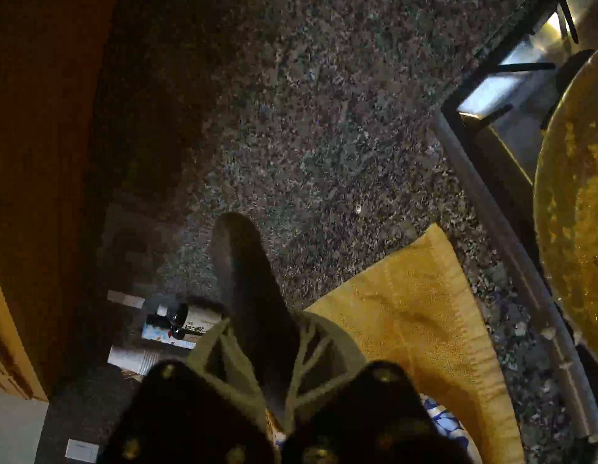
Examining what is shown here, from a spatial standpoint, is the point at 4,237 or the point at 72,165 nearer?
the point at 4,237

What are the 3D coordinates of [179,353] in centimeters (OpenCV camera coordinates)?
(-41.3, 42.3, 99.7)

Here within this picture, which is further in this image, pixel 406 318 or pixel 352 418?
pixel 406 318

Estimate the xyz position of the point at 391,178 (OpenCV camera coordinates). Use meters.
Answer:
(0.147, -0.085, 0.480)

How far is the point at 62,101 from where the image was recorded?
1.022 ft

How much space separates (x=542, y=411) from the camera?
0.681 ft

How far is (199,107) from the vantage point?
0.44 m

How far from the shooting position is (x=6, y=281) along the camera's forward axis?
0.31 meters

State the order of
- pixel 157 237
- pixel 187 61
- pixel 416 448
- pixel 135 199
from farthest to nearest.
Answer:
pixel 157 237 → pixel 135 199 → pixel 187 61 → pixel 416 448

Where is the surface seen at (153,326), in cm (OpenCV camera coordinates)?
(-45.7, 30.0, 89.8)

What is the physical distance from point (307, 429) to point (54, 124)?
43.2cm

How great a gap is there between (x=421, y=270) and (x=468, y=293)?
0.223 ft

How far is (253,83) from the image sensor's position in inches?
16.57

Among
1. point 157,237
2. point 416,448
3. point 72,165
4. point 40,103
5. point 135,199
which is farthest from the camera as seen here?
point 157,237

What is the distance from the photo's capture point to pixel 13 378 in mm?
601

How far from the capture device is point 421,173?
428 millimetres

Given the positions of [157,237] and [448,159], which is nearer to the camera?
[448,159]

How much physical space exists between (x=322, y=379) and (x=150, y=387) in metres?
0.05

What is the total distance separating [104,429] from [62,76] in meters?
1.21

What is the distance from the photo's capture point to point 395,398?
6.8cm

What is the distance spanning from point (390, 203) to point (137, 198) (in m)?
0.47

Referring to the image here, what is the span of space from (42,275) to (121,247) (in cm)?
21.8

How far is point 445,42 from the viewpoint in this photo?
38.7 cm
